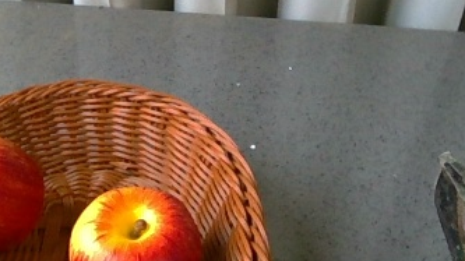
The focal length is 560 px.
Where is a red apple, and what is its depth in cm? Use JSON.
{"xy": [134, 246], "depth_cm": 28.8}
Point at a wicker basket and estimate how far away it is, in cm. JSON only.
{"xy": [97, 134], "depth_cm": 43.5}
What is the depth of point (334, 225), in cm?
40.6
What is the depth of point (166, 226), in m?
0.295
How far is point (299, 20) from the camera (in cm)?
68.6
